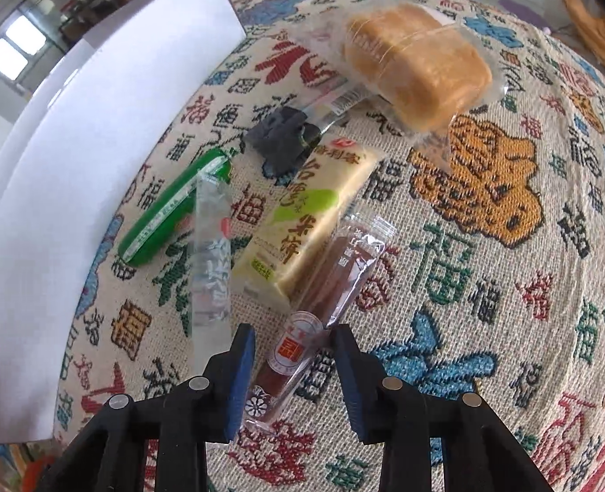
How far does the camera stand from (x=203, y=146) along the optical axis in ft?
0.612

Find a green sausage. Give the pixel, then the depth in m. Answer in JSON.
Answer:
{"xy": [170, 209], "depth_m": 0.150}

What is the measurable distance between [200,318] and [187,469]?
9.4 centimetres

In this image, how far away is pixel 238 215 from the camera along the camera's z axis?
160 mm

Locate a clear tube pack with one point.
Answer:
[210, 261]

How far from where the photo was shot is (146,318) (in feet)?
0.501

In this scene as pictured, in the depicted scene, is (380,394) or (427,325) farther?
(427,325)

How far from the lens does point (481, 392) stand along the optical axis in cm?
10.0

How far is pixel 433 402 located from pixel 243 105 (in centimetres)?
21.9

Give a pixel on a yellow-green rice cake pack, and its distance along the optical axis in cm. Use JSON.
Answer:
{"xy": [307, 226], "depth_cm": 12.7}

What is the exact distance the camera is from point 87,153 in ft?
0.479

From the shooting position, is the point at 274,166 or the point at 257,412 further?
the point at 274,166

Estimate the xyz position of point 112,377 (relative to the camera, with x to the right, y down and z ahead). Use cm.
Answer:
(-13.9, 9.4, 14.5)

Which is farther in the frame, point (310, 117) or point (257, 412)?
point (310, 117)

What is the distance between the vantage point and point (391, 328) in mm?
122

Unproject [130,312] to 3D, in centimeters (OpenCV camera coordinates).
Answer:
(-12.0, 4.5, 15.7)

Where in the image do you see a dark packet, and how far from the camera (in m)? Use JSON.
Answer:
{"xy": [285, 138], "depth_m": 0.156}

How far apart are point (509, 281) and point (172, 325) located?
0.195m

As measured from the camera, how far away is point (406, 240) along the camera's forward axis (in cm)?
13.3

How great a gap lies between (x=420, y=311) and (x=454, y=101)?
4.33 inches

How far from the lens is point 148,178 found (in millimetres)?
192

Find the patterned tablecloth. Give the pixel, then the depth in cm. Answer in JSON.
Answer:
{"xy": [514, 279], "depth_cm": 11.2}
